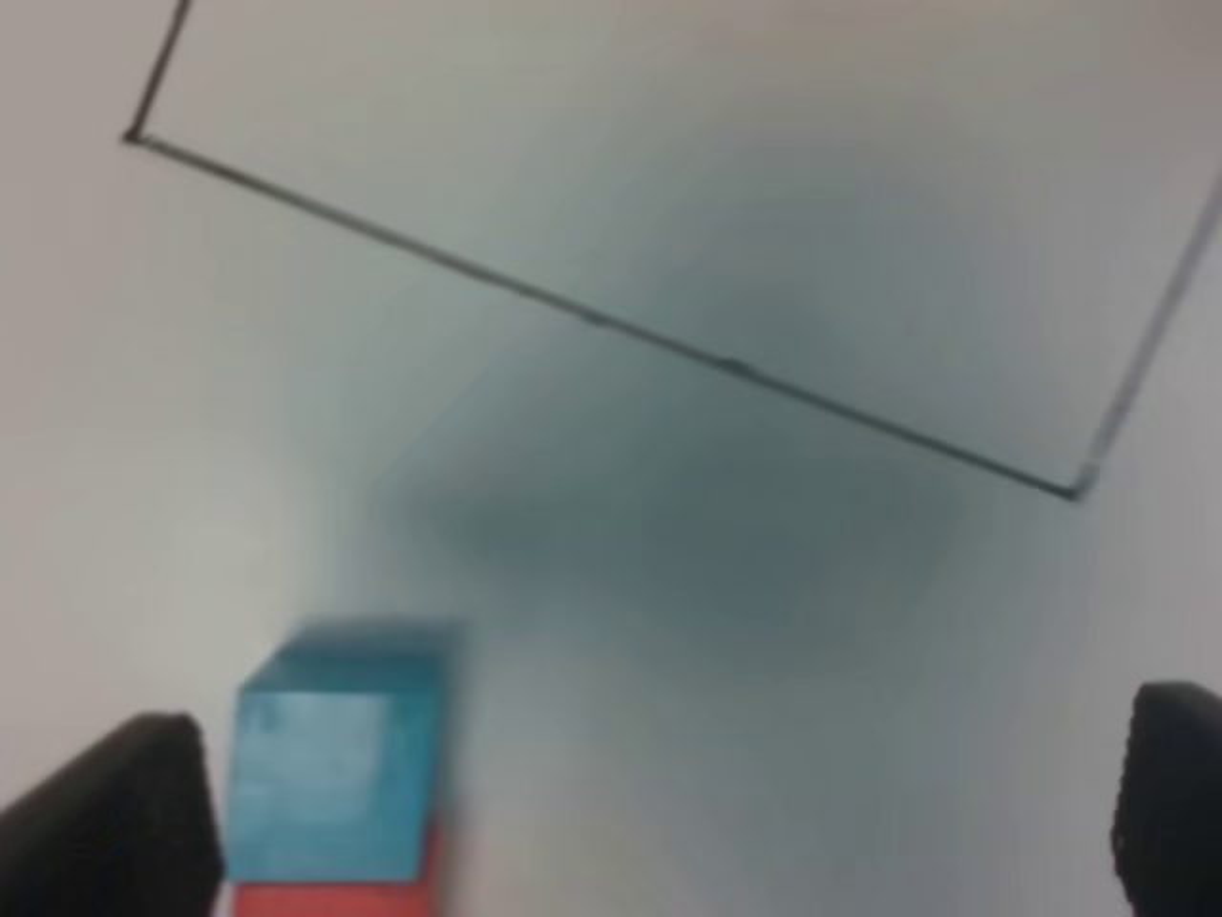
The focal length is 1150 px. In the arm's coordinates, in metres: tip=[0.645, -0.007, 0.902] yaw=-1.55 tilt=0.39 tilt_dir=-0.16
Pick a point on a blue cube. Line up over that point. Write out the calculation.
Blue cube: at (340, 763)
Going straight down, the gripper lands at: (576, 588)
Offset right in the image ≈ -0.050 m
Offset up in the image ≈ -0.031 m
Image right, in the arm's axes = (cos(yaw), sin(yaw)) = (cos(-1.55), sin(-1.55)) = (0.021, -1.000)
Image up, in the arm's axes = (-sin(yaw), cos(yaw)) = (1.000, 0.021)
Move = offset right * image right + offset up * image up = -0.050 * (0.021, -1.000) + (-0.031) * (1.000, 0.021) = (-0.032, 0.049) m
Target = tip + move = (0.645, -0.007) + (-0.032, 0.049) = (0.613, 0.042) m
Distance to move = sqrt((-0.032)^2 + 0.049^2) = 0.059 m
Lined up before moving (within 0.02 m)? 0.059 >= 0.02, so no
